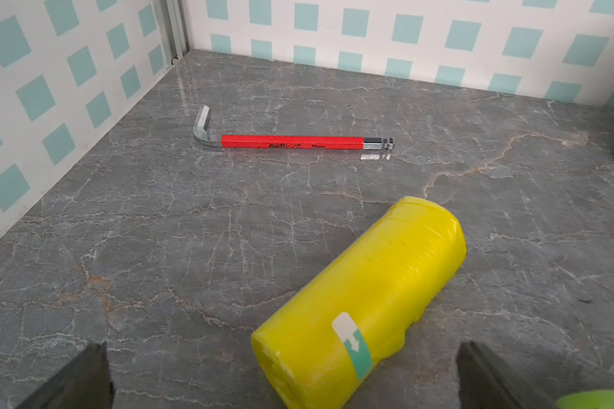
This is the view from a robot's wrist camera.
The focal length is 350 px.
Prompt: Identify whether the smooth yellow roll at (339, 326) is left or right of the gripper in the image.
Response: Right!

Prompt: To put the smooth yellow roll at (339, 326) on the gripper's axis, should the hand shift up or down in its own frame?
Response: Down

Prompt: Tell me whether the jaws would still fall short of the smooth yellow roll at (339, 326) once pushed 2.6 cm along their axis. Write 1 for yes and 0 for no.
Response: 1

